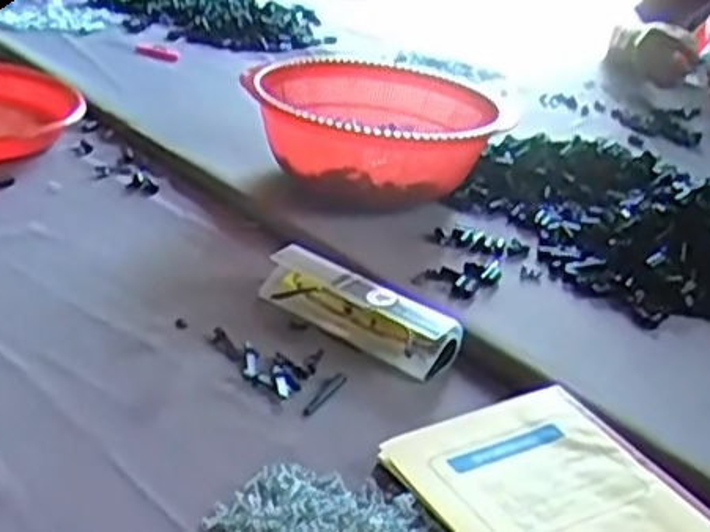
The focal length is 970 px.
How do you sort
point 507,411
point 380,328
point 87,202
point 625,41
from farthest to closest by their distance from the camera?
point 625,41 > point 87,202 > point 380,328 > point 507,411

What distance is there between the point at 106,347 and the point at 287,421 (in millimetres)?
141

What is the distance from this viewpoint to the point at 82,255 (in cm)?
77.0

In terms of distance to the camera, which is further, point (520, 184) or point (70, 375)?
point (520, 184)

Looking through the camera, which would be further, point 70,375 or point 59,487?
point 70,375

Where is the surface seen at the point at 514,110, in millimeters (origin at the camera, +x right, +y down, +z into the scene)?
(221, -215, 1361)

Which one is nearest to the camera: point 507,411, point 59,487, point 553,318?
point 59,487

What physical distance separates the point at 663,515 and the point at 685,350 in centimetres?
20.3

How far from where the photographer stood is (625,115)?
1.331 meters

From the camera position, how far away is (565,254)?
84.4cm

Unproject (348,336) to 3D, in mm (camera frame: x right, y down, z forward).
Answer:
(-5, 51, 714)

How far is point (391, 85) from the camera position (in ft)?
3.320

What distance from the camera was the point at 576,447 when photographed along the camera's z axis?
1.972 ft

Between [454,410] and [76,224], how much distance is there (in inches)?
14.62

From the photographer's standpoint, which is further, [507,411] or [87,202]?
[87,202]

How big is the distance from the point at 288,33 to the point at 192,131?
0.472m

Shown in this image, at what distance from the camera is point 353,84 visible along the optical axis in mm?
1016

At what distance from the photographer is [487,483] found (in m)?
0.556

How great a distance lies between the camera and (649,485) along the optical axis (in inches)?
22.64

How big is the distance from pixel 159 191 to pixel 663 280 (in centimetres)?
45.8

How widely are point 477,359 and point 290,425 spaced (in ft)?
0.499

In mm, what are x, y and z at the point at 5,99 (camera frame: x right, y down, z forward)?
(-379, -180, 1046)

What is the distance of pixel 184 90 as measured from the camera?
117.1 centimetres
